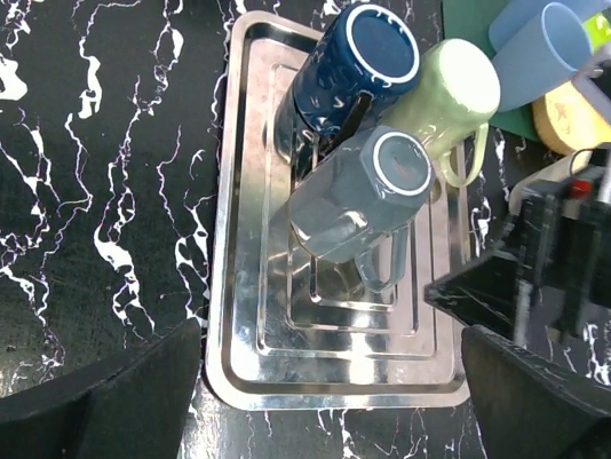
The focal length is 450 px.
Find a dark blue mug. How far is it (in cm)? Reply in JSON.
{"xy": [364, 56], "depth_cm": 34.7}
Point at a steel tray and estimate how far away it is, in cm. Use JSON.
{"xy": [300, 338], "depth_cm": 36.5}
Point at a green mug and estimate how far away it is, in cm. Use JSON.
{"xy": [453, 102], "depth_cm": 38.1}
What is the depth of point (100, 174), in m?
0.320
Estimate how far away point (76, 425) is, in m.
0.077
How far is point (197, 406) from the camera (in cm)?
31.9
